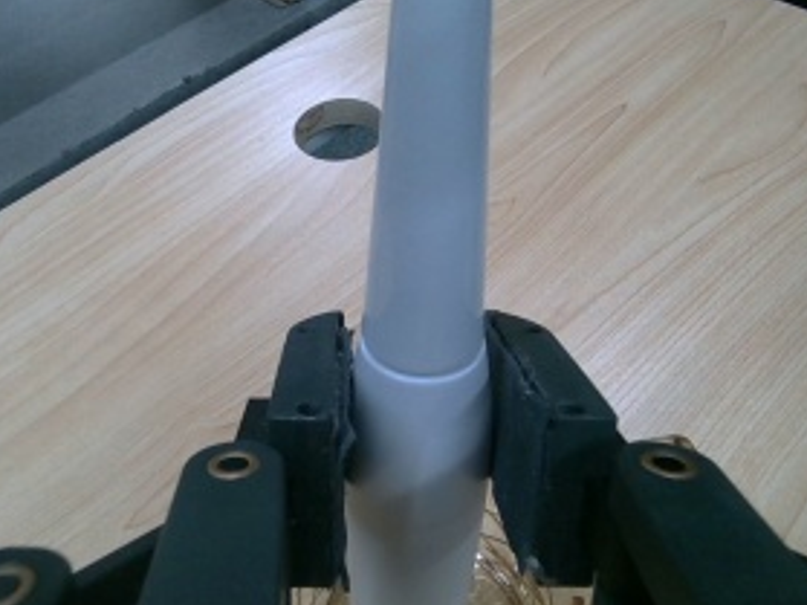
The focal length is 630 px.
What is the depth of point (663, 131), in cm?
31.0
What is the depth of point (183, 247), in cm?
29.7
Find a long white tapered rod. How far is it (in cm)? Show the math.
Location: (415, 496)
Edge pixels: (362, 327), (480, 332)
Size in pixels = sqrt((480 - 362)**2 + (332 - 327)**2) = 118 px
Real size ~ 1.7 cm
Depth = focal length * real size / size in pixels = 630 * 1.7 / 118 = 9.1 cm
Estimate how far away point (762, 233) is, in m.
0.271
